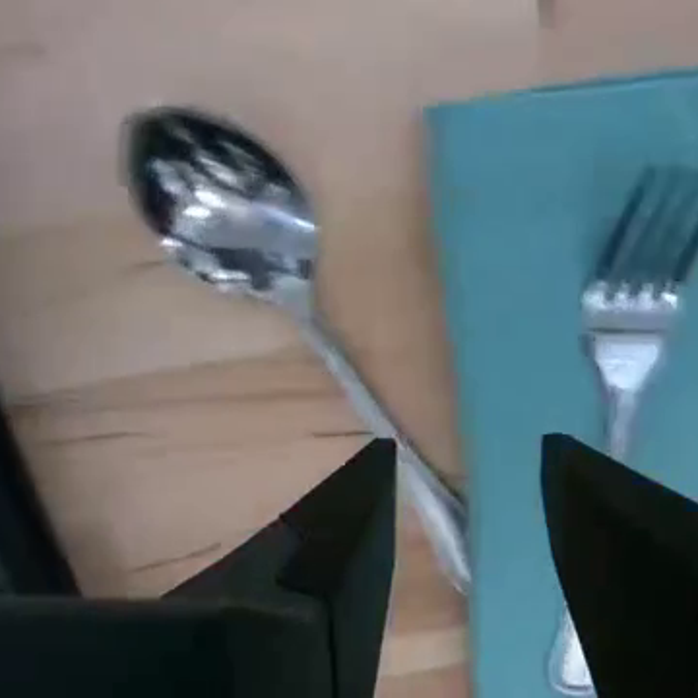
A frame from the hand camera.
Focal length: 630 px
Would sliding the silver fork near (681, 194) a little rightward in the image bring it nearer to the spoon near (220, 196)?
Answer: No.
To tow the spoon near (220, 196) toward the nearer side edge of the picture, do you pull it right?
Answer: No.
